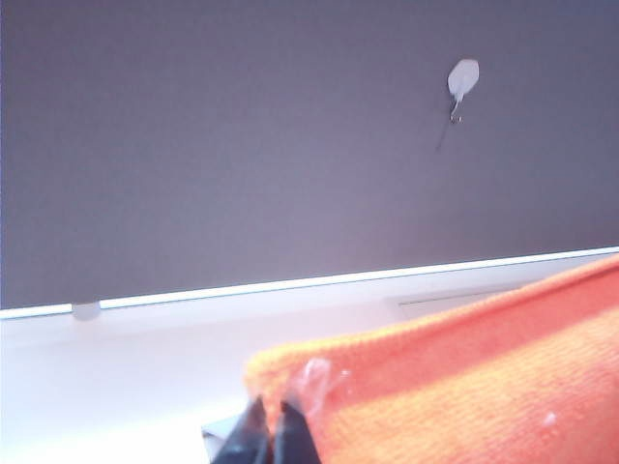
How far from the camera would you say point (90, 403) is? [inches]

13.5

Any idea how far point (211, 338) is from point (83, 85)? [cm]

24.1

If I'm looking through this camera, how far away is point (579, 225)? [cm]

60.1

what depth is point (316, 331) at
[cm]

45.1

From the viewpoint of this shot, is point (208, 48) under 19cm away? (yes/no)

No

